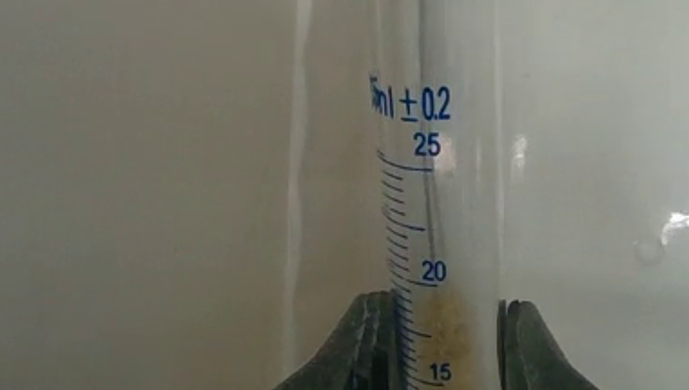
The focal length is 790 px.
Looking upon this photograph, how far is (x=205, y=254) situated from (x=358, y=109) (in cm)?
7.7

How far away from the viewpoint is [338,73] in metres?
0.212

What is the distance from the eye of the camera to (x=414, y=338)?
0.128 metres

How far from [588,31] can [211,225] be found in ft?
0.390

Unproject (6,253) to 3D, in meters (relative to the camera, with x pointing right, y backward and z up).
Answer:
(-0.045, -0.117, -0.008)

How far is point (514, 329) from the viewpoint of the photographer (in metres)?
0.119

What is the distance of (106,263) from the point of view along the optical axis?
13.5cm

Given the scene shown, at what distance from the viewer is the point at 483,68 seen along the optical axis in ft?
0.711

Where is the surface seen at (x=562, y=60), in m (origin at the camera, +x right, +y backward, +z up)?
(0.062, -0.216, 0.038)

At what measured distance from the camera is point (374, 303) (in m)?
0.137

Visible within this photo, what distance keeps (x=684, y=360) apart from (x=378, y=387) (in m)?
0.143

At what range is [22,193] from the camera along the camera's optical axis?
0.119 meters

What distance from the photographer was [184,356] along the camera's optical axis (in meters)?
0.156

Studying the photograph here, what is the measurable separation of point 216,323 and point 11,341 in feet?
0.173

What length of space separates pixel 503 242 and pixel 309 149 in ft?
0.203

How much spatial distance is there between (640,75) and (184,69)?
125mm

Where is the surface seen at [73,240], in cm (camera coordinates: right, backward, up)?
(-4.0, -12.8, -0.7)

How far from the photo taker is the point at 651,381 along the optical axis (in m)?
0.209
